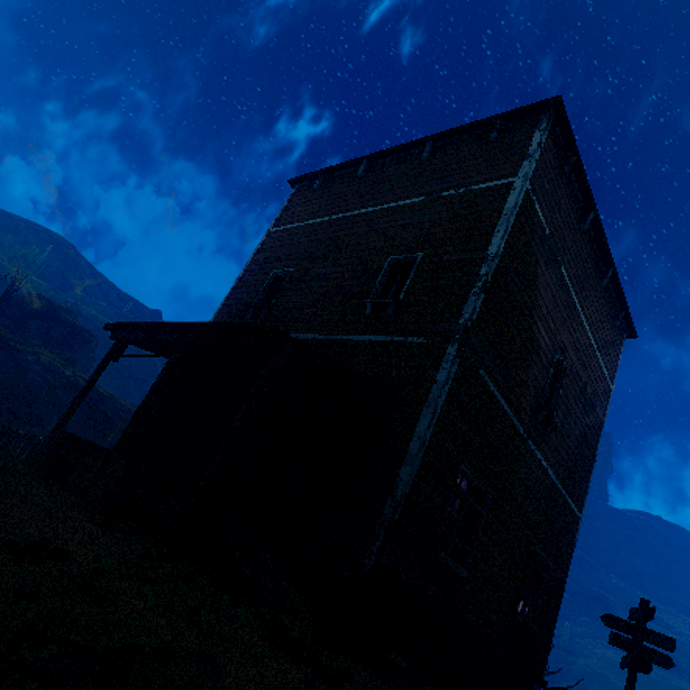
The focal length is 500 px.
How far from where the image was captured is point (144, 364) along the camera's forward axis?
6291 centimetres

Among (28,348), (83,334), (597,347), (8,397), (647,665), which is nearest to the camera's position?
(647,665)

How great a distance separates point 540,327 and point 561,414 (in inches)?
98.0

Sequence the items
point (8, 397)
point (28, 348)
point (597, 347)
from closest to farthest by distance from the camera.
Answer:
point (597, 347), point (8, 397), point (28, 348)

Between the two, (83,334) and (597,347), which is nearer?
(597,347)

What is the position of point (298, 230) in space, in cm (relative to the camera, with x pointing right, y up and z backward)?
(-133, 332, -1445)

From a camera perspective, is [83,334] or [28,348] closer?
[28,348]

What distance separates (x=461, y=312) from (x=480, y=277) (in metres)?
0.80

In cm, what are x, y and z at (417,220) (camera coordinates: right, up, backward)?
(162, 278, -1140)

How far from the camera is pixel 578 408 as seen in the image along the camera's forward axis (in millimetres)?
13107

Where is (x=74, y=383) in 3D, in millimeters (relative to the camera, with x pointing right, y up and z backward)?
(-16010, -2264, -28600)

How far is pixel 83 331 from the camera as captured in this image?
129ft

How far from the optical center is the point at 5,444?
13.4 m

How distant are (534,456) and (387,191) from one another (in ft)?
23.9

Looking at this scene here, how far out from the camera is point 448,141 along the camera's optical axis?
12.7 m

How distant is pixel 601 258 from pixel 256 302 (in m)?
9.36

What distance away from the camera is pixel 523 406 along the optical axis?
417 inches

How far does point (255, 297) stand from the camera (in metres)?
13.5

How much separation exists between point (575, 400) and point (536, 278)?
12.7 ft

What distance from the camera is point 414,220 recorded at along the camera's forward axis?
11.5 m

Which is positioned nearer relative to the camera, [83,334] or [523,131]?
[523,131]

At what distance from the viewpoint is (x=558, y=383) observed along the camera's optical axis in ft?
39.7

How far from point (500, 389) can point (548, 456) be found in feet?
10.1
